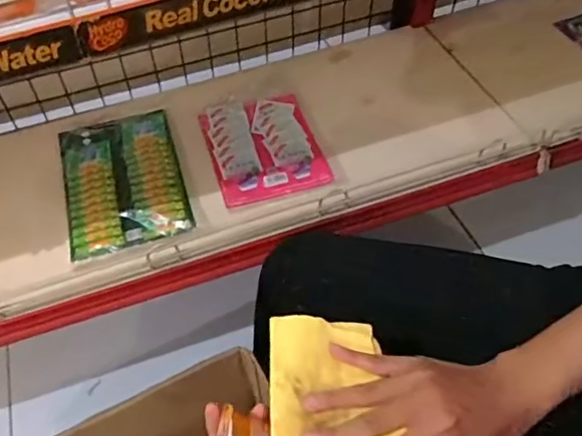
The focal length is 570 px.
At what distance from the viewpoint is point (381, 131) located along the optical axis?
2.891 feet

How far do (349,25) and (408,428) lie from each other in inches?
31.92

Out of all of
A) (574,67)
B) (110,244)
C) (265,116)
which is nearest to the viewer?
(110,244)

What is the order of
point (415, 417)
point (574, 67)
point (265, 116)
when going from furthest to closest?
point (574, 67) > point (265, 116) > point (415, 417)

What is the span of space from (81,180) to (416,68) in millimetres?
590

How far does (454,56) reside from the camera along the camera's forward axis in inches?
39.58

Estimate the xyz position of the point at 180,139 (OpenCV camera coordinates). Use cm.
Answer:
(-17.1, -12.1, 85.8)

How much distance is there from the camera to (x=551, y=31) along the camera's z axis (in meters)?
1.048

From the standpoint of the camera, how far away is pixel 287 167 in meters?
0.837

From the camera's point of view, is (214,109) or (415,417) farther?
(214,109)

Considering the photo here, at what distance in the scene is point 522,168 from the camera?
88.1 cm

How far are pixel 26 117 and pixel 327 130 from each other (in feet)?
1.693

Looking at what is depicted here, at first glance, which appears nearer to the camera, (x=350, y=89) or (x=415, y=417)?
(x=415, y=417)

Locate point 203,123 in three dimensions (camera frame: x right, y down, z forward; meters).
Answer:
(-0.138, -0.149, 0.877)

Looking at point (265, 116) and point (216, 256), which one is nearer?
point (216, 256)

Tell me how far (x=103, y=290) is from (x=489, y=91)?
68.3 centimetres

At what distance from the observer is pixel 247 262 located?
768 mm

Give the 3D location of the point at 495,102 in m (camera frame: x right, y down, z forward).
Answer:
(0.325, -0.186, 0.935)

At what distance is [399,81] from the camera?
96.6 cm

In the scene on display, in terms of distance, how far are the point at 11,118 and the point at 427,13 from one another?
0.792 meters

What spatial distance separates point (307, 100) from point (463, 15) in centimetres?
41.1

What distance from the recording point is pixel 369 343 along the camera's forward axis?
0.481 m

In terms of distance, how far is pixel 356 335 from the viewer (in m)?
0.484
